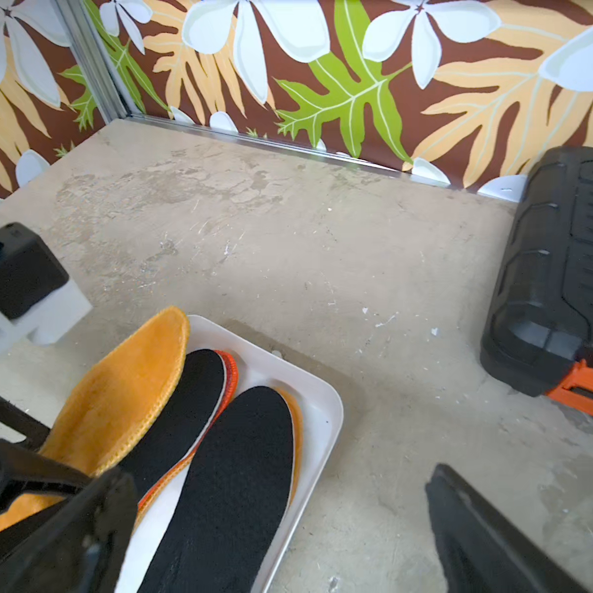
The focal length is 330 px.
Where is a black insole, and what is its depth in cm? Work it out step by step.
Location: (235, 490)
Endpoints: (184, 482), (280, 521)
Span in the image = √((280 − 184)² + (521 − 482)²) = 104 px
Actual span ≈ 7.8 cm
Depth = focal length × actual span / span in the image = 330 × 7.8 / 104 = 24.8 cm
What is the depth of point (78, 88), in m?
0.672
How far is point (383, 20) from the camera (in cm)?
39.1
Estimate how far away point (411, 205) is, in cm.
45.4
